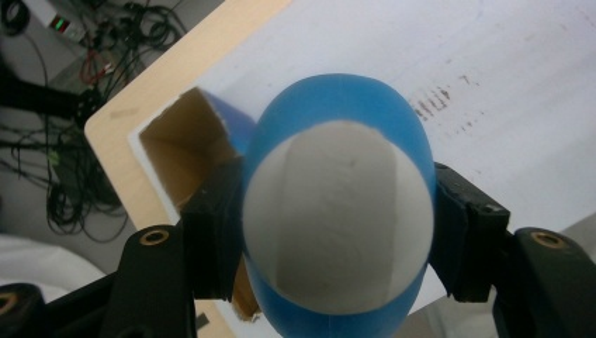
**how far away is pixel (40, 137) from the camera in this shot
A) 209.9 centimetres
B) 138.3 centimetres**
B)

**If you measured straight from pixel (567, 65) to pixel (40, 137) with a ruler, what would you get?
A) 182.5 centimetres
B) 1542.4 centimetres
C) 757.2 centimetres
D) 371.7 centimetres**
A)

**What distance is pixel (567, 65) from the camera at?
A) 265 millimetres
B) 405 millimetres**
B)

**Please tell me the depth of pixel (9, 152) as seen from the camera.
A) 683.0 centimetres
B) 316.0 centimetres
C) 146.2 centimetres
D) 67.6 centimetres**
C)

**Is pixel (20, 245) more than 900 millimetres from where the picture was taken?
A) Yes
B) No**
A)

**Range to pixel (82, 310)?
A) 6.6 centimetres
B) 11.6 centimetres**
A)

